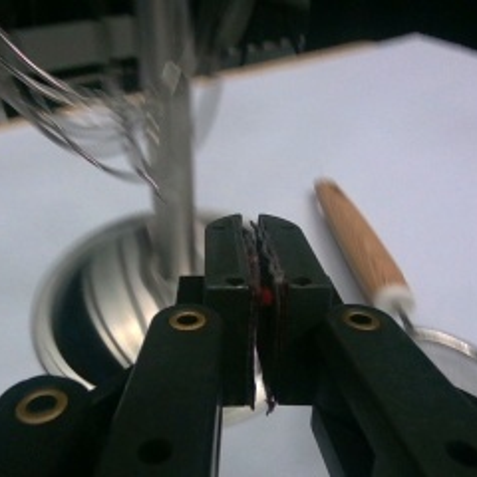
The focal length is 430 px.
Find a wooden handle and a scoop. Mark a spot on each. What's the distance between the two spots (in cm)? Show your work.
Wooden handle: pixel (374, 267), depth ~ 21.9 cm
Scoop: pixel (474, 370), depth ~ 19.4 cm
Offset across the image ~ 5.8 cm
Depth offset = 21.9 - 19.4 = 2.5 cm
Distance = sqrt(offset across the image**2 + depth offset**2) = sqrt(5.8**2 + 2.5**2) = 6.3 cm
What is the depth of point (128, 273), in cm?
23.2
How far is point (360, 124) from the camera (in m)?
0.38
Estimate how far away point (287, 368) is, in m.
0.08
